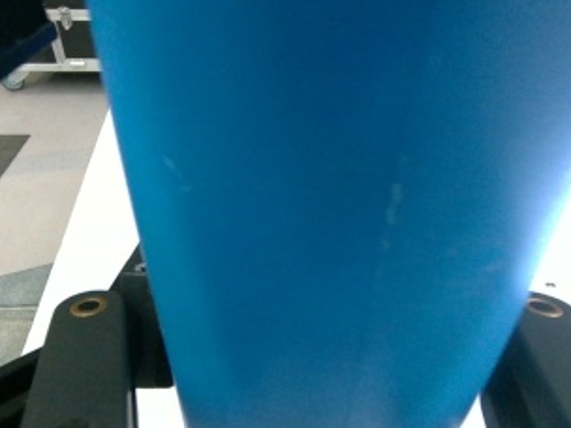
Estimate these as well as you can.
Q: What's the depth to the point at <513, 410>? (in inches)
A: Its depth is about 2.7 in.
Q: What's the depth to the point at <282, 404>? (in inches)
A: Its depth is about 2.4 in.
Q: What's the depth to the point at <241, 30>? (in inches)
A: Its depth is about 1.3 in.
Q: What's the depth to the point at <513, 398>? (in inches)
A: Its depth is about 2.7 in.
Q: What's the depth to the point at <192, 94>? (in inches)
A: Its depth is about 1.4 in.
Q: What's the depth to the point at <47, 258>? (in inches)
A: Its depth is about 39.4 in.
